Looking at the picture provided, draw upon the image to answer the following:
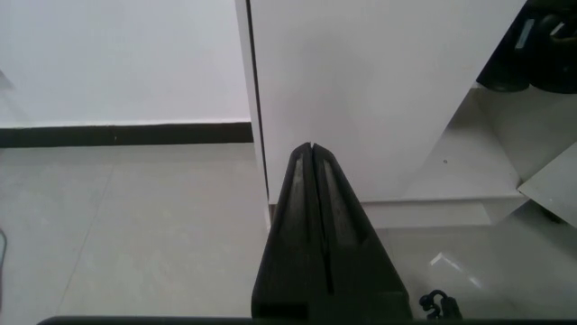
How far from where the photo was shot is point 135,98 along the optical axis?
0.561 meters

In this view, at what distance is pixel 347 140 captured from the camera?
347mm

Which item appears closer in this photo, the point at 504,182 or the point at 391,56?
the point at 391,56

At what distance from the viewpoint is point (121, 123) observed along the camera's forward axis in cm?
60.4

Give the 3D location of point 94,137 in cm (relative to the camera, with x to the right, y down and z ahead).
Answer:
(-41.0, -6.1, 62.0)

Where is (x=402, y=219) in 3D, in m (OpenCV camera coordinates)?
(0.219, 0.102, 0.566)

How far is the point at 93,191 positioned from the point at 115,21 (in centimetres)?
33.5

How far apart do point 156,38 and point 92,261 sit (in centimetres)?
40.3

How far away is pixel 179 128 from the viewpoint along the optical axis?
614 mm

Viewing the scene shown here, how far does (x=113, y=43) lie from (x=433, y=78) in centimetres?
48.2

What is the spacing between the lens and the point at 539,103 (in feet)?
1.403

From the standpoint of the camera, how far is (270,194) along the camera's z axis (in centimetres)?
43.6

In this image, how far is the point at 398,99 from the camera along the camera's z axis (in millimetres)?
300

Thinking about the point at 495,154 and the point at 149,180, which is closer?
the point at 495,154

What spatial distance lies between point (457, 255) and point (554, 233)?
0.202 meters

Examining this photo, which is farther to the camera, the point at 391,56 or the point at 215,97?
the point at 215,97

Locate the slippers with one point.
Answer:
(532, 50)

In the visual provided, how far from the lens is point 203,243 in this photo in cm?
54.2
